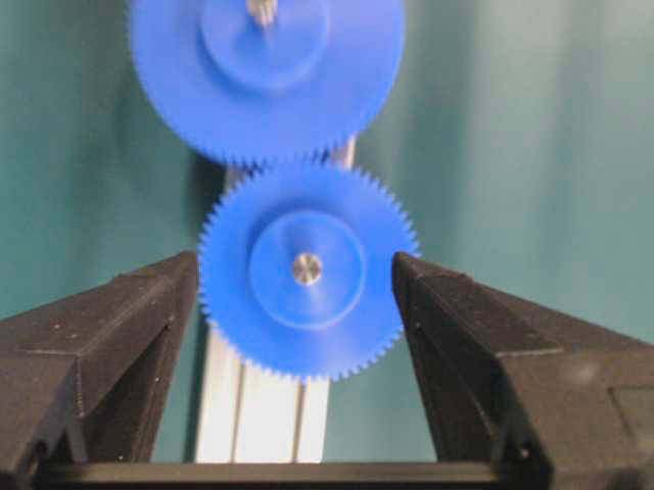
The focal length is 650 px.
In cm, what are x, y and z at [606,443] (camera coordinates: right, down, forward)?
(4.0, 2.8, 9.0)

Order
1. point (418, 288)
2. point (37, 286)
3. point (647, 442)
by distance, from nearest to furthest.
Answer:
point (647, 442) < point (418, 288) < point (37, 286)

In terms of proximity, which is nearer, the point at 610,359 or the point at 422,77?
the point at 610,359

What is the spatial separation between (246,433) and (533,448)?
25.1cm

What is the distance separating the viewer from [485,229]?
13.80 inches

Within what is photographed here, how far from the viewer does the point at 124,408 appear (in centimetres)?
13.0

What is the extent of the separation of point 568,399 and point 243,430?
0.255m

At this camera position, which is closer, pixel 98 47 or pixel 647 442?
pixel 647 442

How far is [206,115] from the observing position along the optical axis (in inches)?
10.74

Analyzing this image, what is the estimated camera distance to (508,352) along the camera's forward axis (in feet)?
0.328

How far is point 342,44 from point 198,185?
0.117m

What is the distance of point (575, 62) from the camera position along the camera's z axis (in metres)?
0.346

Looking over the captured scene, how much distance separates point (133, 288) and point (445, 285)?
2.50 inches

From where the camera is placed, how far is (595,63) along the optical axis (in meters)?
0.345

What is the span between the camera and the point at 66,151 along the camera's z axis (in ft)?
1.133

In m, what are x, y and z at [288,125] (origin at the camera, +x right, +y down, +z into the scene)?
(-0.011, -0.048, 0.271)

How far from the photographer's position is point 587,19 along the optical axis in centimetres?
34.6
